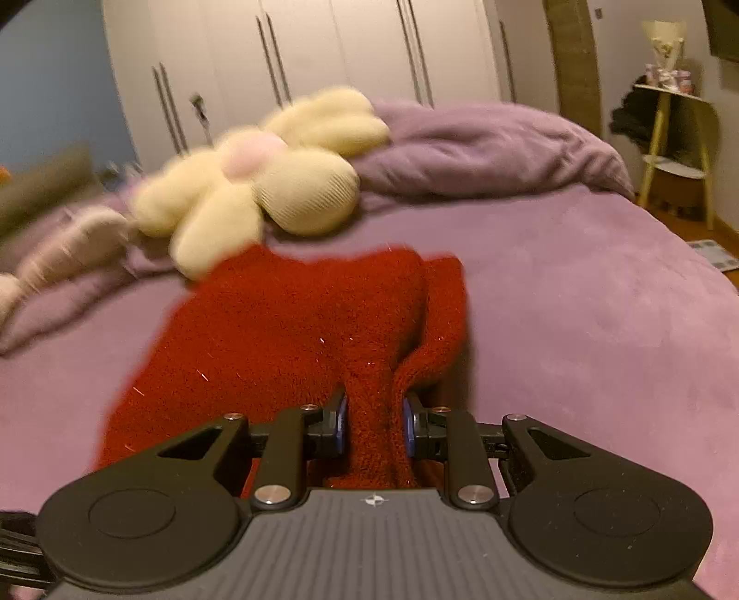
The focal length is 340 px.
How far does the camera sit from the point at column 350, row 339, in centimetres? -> 15.0
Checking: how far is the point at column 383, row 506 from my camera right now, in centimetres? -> 5.5
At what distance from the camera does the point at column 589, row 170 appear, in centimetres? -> 44.8
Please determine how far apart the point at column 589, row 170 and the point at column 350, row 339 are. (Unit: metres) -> 0.527
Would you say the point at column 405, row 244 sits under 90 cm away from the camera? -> yes
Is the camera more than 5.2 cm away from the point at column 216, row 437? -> yes
